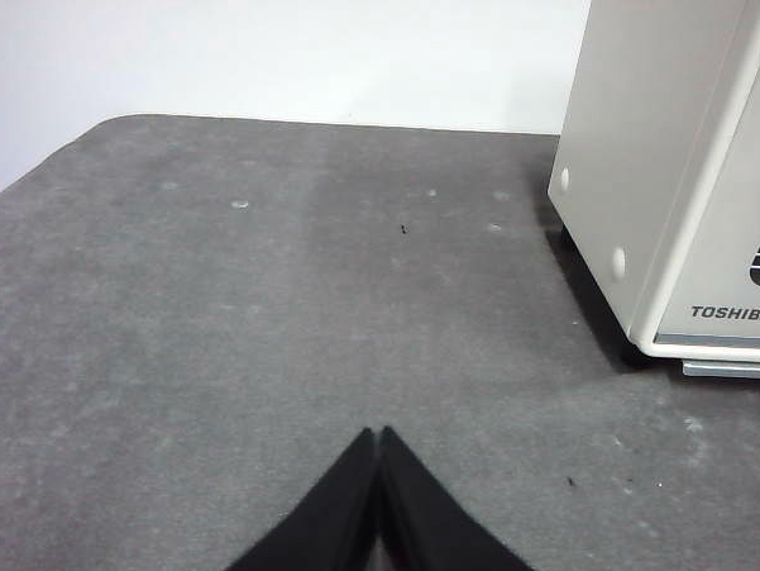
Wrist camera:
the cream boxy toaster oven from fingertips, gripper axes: 13.5 centimetres to the right, then 2.9 centimetres up, then 17.5 centimetres forward
